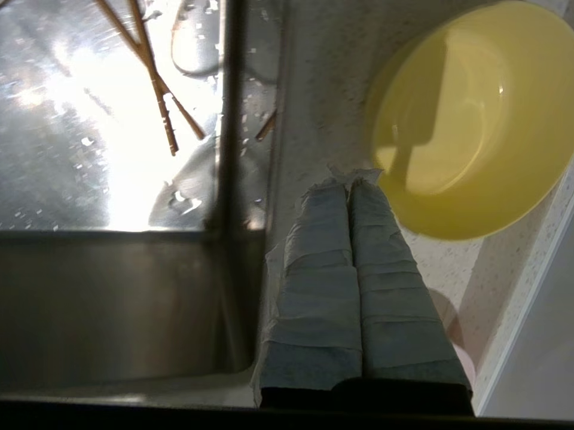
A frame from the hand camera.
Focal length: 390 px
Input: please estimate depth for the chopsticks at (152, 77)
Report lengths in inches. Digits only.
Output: 15.5
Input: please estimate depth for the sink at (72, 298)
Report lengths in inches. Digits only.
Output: 14.7
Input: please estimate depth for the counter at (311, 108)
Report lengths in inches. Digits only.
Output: 8.5
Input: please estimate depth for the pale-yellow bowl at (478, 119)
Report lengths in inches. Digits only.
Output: 8.9
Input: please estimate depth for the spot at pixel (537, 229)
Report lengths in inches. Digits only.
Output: 9.4
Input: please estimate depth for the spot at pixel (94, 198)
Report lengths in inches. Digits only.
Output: 16.9
